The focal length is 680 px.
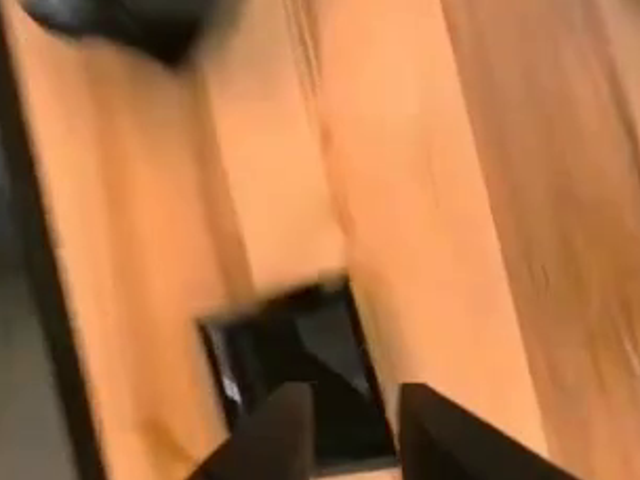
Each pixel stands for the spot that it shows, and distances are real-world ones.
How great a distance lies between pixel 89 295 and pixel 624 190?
0.198 m

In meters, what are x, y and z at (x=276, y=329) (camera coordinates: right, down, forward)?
(-0.015, 0.030, 0.227)

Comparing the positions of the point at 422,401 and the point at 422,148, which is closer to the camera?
the point at 422,401

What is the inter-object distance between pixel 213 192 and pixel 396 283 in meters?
0.074

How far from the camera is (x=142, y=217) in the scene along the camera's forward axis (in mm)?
257

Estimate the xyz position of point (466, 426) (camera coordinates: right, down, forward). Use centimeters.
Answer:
(1.9, 2.4, 8.6)

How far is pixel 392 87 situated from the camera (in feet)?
0.687

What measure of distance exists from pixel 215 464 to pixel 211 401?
17.6 centimetres

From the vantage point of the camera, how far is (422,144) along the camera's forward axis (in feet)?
0.676

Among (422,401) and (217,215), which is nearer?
(422,401)

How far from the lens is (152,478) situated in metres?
0.261

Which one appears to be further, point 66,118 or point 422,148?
point 66,118

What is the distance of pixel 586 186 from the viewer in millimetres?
185

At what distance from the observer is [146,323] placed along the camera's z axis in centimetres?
25.8

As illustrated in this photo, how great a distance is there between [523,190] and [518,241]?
0.046 feet

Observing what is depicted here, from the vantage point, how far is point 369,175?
21.4cm

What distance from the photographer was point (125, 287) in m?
0.262

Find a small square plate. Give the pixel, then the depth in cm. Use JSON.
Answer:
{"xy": [295, 363], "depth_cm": 22.4}
